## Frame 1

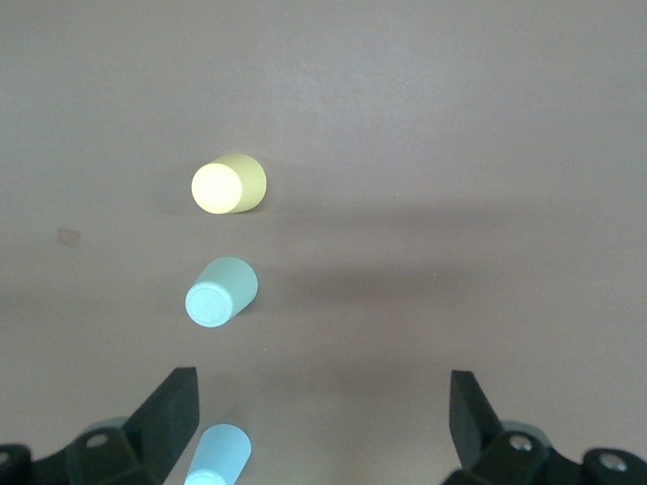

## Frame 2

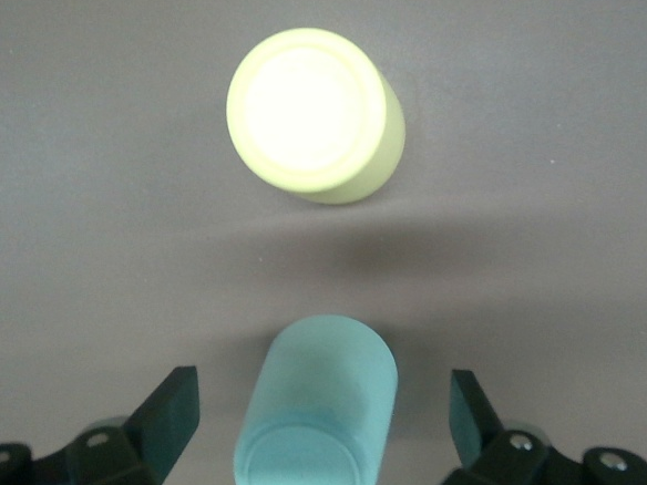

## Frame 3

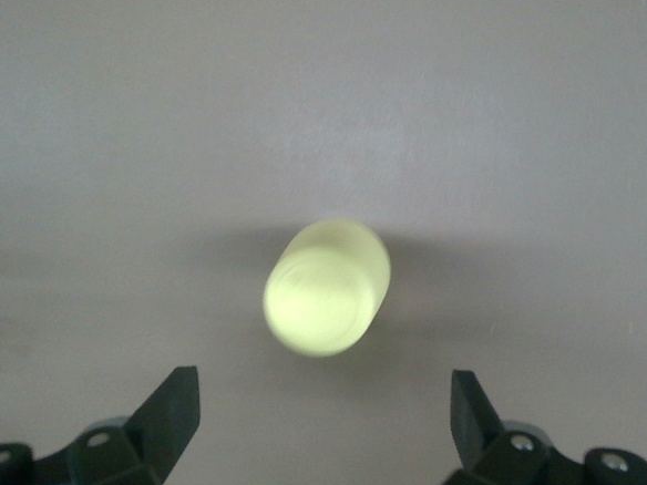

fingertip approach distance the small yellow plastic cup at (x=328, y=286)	5.6 centimetres
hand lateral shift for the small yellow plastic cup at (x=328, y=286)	0.3 centimetres to the left
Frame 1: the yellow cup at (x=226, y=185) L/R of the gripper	left
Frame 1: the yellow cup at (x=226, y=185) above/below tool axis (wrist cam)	6.6 centimetres up
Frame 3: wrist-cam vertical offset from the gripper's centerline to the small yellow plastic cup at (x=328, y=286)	2.2 centimetres up
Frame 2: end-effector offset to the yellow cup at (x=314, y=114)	0.4 centimetres to the left, 9.9 centimetres up, 0.6 centimetres back
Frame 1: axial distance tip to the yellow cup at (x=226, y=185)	32.0 centimetres
